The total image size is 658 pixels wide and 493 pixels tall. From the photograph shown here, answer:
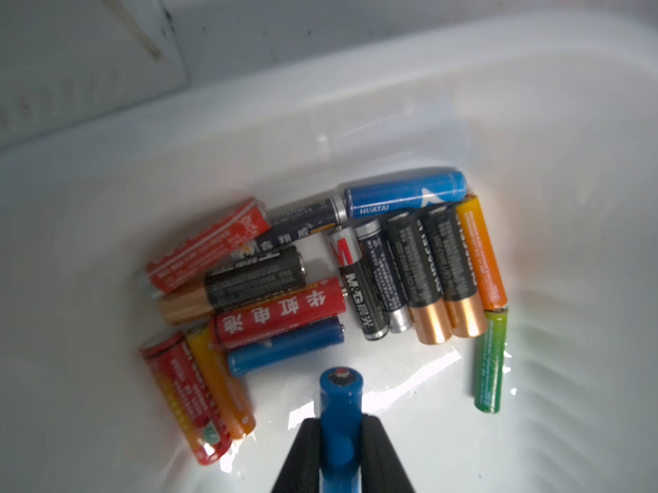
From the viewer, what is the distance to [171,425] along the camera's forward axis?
11.1 cm

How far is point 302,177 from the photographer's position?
99 mm

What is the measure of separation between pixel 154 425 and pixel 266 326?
64mm

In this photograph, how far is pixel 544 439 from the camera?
123 millimetres

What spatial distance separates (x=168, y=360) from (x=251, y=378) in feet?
0.098

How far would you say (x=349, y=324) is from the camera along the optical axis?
0.356 ft

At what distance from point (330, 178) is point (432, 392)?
0.095 meters

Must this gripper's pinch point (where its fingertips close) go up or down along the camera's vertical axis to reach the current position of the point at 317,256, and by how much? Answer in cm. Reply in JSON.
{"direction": "up", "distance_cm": 5.1}

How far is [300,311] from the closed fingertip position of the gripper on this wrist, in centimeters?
3.7

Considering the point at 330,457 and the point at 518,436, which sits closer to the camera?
the point at 330,457

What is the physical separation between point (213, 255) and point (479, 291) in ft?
0.316

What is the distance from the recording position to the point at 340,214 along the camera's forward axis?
0.325 feet

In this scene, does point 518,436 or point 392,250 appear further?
point 518,436

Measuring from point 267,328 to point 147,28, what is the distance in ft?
0.321

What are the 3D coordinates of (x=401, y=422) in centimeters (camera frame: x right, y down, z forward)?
(3.2, 7.3, 11.6)

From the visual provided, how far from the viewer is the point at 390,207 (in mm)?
97

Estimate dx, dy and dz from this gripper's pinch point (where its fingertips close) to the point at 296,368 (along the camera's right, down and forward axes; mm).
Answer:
(-17, -10, 16)

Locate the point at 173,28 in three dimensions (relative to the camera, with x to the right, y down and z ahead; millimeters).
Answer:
(-49, -64, 93)

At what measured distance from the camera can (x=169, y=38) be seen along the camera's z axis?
0.306 feet

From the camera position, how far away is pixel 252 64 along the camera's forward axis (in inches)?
3.75

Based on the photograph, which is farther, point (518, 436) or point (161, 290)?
point (518, 436)

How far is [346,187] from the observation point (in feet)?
0.332

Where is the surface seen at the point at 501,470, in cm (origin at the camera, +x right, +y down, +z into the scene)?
(8.3, 10.1, 12.4)

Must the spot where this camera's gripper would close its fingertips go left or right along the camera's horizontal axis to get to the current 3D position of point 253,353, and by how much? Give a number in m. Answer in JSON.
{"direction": "left", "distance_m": 0.032}

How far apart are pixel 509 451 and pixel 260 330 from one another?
0.129 m
